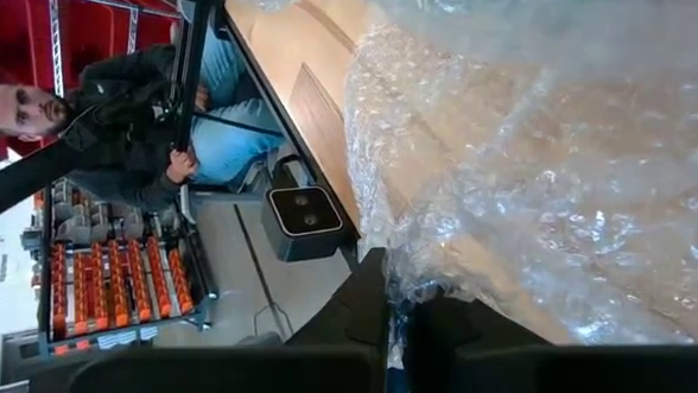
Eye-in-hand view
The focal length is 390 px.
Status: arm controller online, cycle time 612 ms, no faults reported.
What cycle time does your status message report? The reported cycle time is 612 ms.
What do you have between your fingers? Clear bubble wrap
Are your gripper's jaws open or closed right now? My gripper's jaws are nearly closed.
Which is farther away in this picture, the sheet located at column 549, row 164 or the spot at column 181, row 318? The spot at column 181, row 318, I'd say.
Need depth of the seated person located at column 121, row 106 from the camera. 628 millimeters or so.
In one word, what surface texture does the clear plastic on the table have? Bubbly
